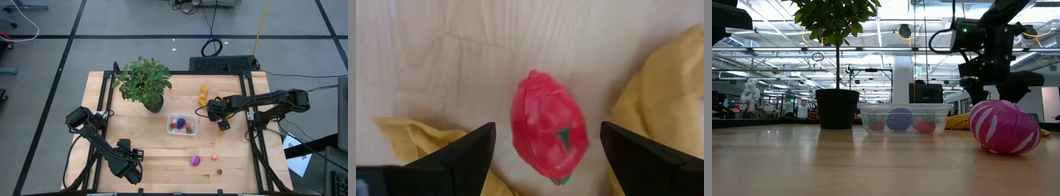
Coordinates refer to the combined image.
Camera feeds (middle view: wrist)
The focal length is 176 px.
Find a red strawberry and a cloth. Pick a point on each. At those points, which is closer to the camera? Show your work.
Red strawberry: at (547, 129), depth ≈ 9.4 cm
Cloth: at (652, 87), depth ≈ 11.5 cm
Comparison: 9.4 < 11.5
Closer: red strawberry
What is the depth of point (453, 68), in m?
0.123
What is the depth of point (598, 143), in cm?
14.9
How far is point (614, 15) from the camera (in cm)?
12.7
